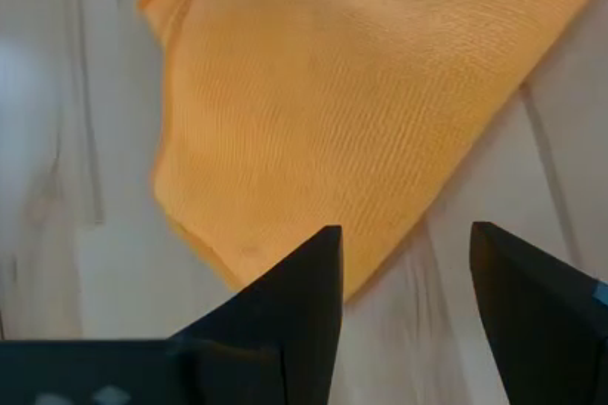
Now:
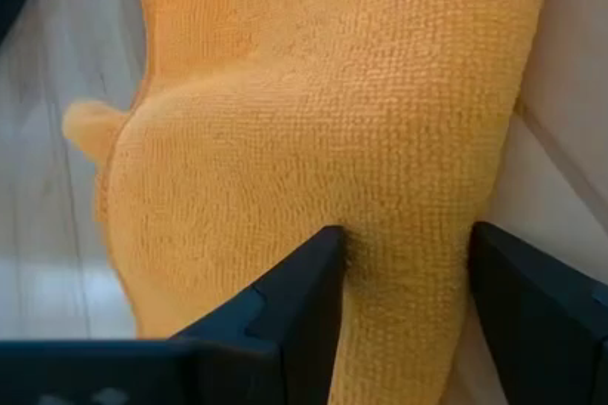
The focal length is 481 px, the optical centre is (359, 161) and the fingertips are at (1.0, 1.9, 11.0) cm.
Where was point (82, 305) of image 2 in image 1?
[82, 103]
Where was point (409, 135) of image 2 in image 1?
[463, 75]
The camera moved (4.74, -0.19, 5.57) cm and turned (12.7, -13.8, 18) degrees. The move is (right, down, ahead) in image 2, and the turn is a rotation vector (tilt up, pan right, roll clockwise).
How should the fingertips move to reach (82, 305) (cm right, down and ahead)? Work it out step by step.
In image 1: (82, 103)
Lens distortion: small
Without the rotation = (82, 103) rotated by (-12.7, 13.8, -18) degrees = (228, 273)
Disparity in x = 228 - 82 = 146 px
Pixels from centre = 228 - 359 = -131 px
Depth = (focal length × move right - pixels from centre × move ahead) / disparity = (481 × 4.74 - (-131) × 5.57) / 146 = (2279.94 - (-729.67)) / 146 = 3009.61 / 146 = 20.6 cm
Right of the camera = (x - centre x) × depth / focal length = (82 - 359) × 20.6 / 481 = -11.9 cm
Down from the camera = (y - centre y) × depth / focal length = (305 - 161) × 20.6 / 481 = 6.2 cm
From the fingertips = (right, down, depth) - fingertips = (-11.9, 6.2, 20.6) - (1.0, 1.9, 11.0) = (-12.9, 4.3, 9.6) cm
Between the fingers? no
